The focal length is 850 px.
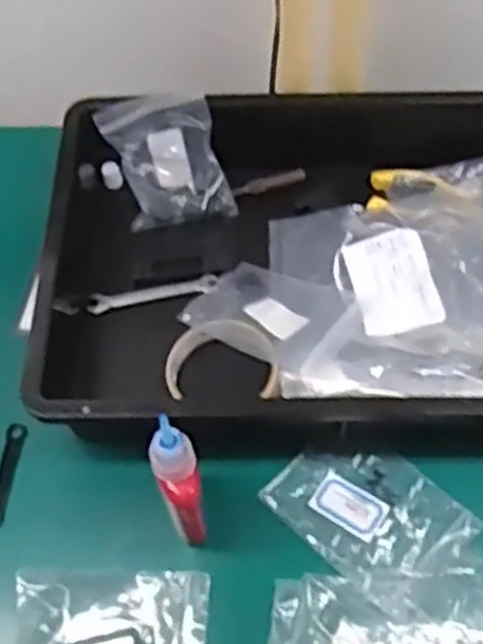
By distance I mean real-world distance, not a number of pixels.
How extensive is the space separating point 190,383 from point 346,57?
0.29 m

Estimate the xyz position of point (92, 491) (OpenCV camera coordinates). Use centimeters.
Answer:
(-11.3, 12.8, 64.1)

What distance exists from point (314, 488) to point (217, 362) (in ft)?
0.40

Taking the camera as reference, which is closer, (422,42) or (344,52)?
(344,52)

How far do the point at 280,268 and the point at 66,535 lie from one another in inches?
10.52

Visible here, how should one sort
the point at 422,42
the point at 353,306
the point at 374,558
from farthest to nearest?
the point at 422,42 > the point at 353,306 > the point at 374,558

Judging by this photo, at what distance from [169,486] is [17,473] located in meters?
0.17

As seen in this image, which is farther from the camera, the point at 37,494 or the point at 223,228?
the point at 223,228

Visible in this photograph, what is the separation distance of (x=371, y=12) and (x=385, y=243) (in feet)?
0.84

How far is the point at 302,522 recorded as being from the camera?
1.973ft

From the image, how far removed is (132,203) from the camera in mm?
727

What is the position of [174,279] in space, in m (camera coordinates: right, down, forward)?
(-0.055, -0.035, 0.697)

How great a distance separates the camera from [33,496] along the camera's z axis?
24.81 inches

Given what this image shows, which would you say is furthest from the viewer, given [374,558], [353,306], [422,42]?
[422,42]

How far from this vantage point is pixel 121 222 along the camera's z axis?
0.72 m

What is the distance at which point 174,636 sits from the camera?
0.57 metres

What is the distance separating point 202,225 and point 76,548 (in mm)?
290

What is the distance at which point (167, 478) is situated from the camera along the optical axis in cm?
51.9

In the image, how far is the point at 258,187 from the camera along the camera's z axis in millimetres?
734

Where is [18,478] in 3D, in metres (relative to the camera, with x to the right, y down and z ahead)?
(-0.167, 0.117, 0.633)

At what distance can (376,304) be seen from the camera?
641 millimetres

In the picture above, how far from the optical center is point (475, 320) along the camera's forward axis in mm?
631

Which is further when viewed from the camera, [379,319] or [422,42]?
[422,42]
